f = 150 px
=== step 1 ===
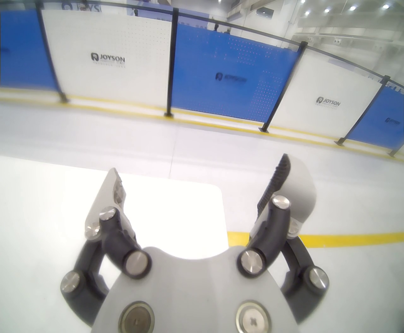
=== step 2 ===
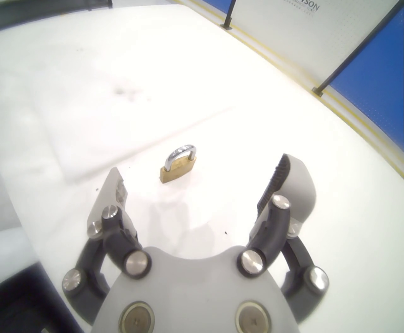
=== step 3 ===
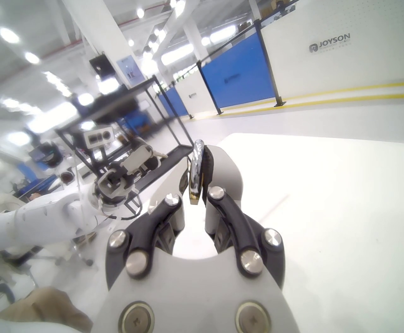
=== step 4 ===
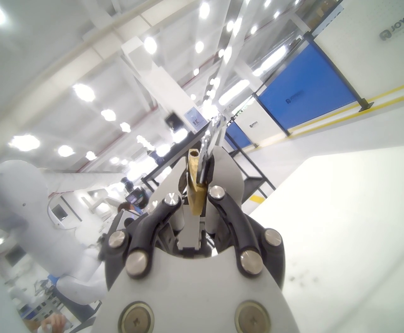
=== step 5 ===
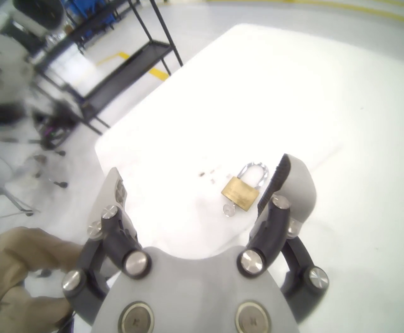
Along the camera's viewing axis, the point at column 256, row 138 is 0.27 metres out.
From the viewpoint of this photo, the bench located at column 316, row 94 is 0.26 metres away.
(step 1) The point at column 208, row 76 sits 1.86 metres from the camera.
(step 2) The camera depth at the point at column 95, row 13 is 0.35 metres.
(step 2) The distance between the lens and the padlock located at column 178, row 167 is 0.18 metres.
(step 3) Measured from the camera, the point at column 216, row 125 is 3.05 metres away.
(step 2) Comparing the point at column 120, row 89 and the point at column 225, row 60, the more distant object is the point at column 225, row 60.
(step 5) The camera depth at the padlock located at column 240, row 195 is 0.22 metres.
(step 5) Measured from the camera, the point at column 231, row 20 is 1.71 metres away.
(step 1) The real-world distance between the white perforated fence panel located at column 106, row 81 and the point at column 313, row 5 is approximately 2.62 metres.
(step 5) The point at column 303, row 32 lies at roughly 1.20 metres from the camera.
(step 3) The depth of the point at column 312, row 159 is 0.40 metres.
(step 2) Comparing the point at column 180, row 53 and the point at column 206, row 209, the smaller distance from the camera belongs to the point at column 206, row 209.
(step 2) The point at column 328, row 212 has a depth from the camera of 0.23 metres.
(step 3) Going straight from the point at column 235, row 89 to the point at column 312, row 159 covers 2.86 metres.
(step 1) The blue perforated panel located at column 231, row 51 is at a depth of 1.69 metres.
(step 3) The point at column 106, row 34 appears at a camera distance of 1.88 metres.
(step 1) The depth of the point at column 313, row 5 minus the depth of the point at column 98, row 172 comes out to 1.03 metres.
